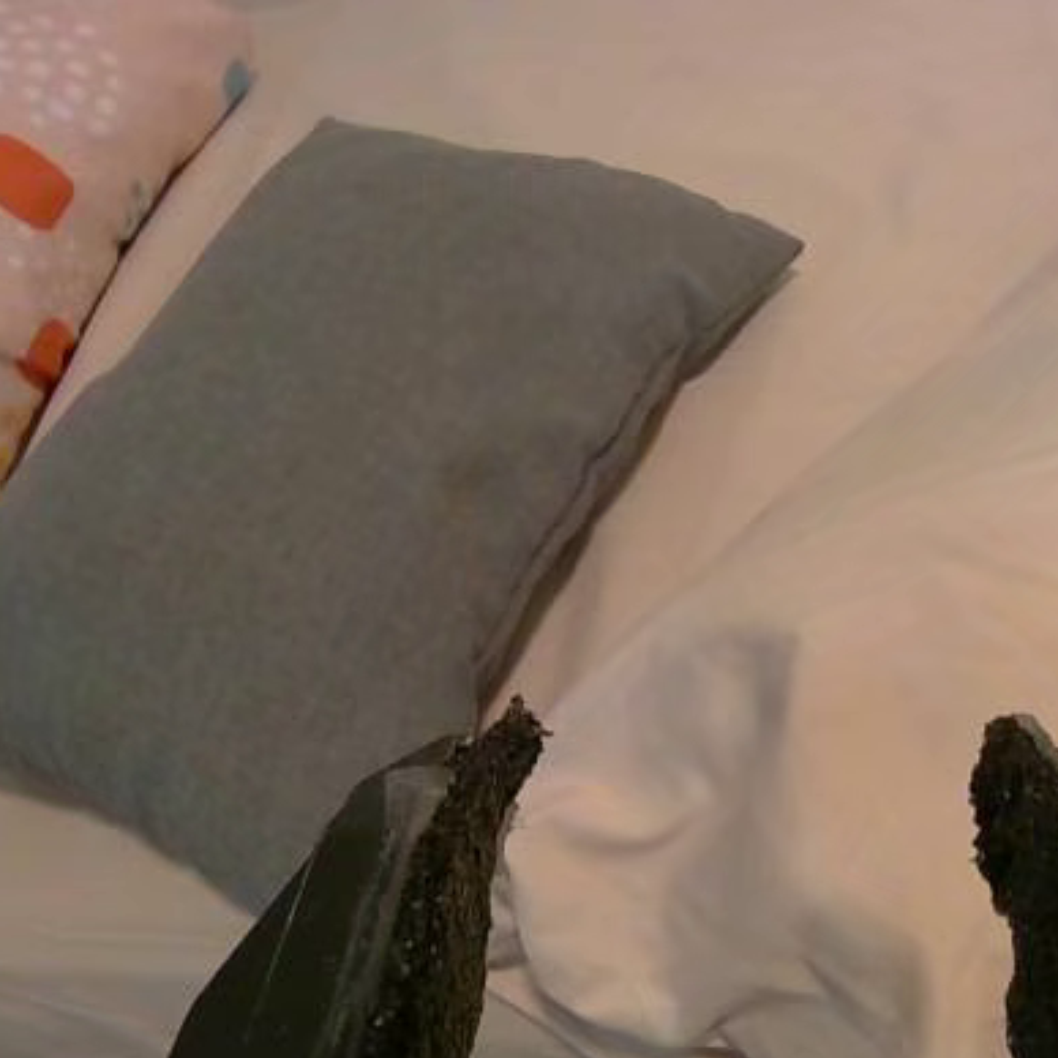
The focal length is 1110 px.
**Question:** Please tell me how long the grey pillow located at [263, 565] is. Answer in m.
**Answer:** Looks like 0.362 metres.

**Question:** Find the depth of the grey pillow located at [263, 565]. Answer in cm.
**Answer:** I'd say 40.5 centimetres.

